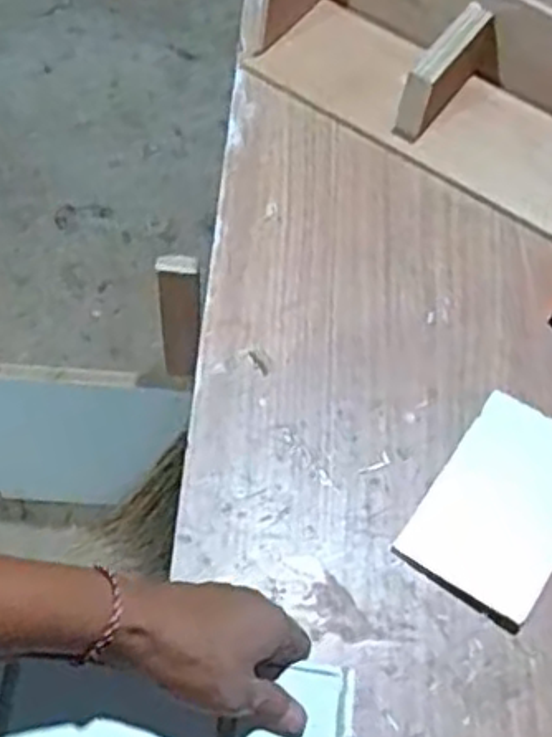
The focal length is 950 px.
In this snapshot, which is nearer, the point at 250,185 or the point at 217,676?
the point at 217,676

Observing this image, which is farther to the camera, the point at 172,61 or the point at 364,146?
the point at 172,61

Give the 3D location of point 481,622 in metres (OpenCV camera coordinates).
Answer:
(0.112, 0.138, 0.514)

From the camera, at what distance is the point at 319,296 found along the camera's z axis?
0.613m

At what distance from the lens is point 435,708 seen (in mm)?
492

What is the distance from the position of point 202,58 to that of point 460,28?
1104 millimetres

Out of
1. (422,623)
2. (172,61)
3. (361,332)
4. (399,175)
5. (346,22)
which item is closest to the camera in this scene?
(422,623)

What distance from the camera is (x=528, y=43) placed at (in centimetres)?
83.5

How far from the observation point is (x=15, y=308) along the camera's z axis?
1509mm

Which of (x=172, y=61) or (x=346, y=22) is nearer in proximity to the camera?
(x=346, y=22)

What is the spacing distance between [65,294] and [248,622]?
3.801 feet

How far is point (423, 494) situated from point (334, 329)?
0.395 feet

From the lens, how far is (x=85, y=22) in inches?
70.16

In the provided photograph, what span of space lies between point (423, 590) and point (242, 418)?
0.476 feet

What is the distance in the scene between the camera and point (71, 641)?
15.09 inches

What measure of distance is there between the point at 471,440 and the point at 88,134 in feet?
4.142

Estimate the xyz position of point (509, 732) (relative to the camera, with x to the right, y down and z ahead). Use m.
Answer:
(0.121, 0.189, 0.488)

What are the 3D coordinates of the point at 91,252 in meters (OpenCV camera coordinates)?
(-0.300, -0.189, 1.554)

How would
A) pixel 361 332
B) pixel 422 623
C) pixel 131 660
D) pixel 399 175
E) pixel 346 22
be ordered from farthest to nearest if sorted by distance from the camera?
1. pixel 346 22
2. pixel 399 175
3. pixel 361 332
4. pixel 422 623
5. pixel 131 660

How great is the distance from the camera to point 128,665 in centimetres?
40.4

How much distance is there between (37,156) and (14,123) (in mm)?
99

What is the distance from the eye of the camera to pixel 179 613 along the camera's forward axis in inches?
16.31

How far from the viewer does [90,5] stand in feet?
5.982
